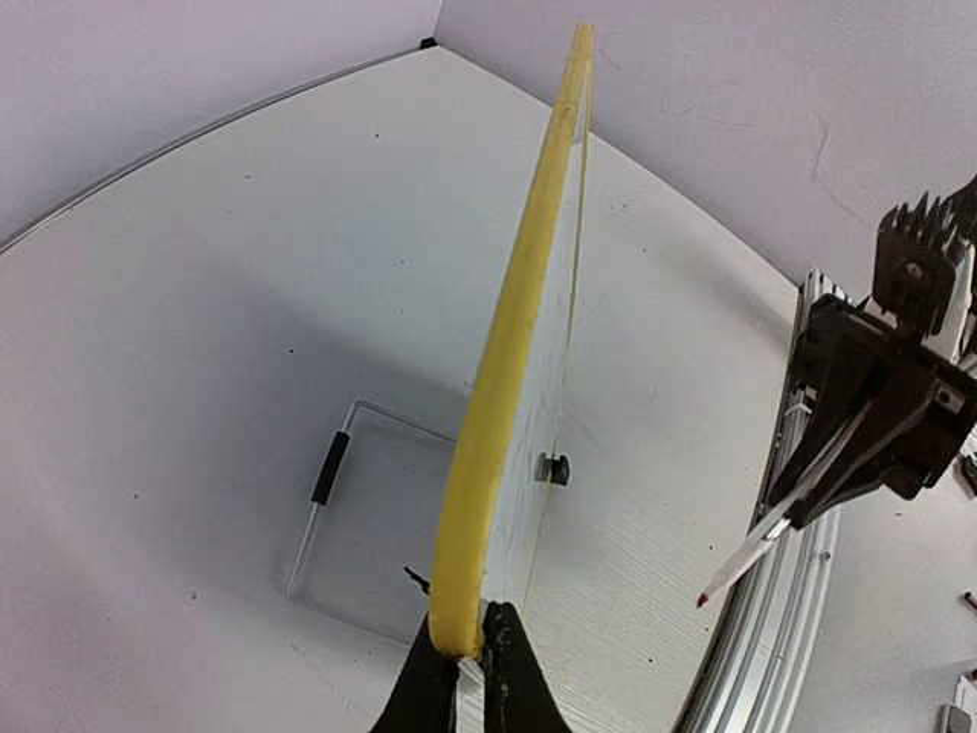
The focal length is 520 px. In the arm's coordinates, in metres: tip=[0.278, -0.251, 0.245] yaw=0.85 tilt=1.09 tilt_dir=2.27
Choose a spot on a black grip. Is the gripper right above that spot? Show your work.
Black grip: at (327, 477)
Where the gripper would land: (366, 659)
Offset right in the picture ~ -0.037 m
Offset up in the picture ~ 0.121 m
Picture right, in the arm's axes = (cos(yaw), sin(yaw)) = (cos(0.85), sin(0.85)) = (0.660, 0.751)
Picture up, in the arm's axes = (-sin(yaw), cos(yaw)) = (-0.751, 0.660)
Move = offset right * picture right + offset up * picture up = -0.037 * (0.660, 0.751) + 0.121 * (-0.751, 0.660) = (-0.115, 0.052) m
Goal = tip + move = (0.278, -0.251) + (-0.115, 0.052) = (0.163, -0.199) m
Length of the move = sqrt((-0.115)**2 + 0.052**2) = 0.126 m
Lined up (within 0.02 m)? 0.126 >= 0.02, so no
